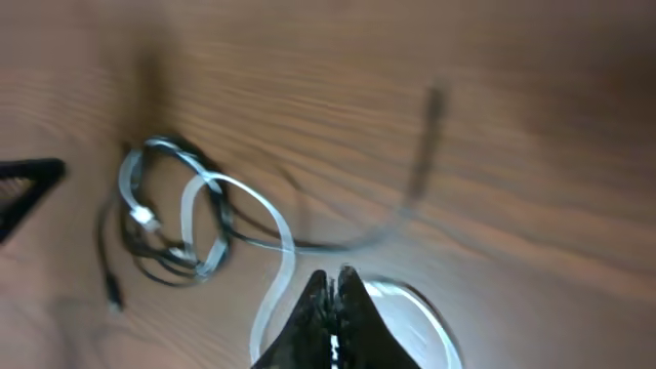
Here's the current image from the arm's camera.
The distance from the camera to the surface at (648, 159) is 18.7 cm.
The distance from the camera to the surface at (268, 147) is 29.8 cm.
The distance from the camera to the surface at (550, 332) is 20.1 cm.
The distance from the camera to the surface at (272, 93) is 30.0 cm.
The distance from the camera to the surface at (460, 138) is 23.0 cm.
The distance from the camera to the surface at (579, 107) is 20.2 cm.
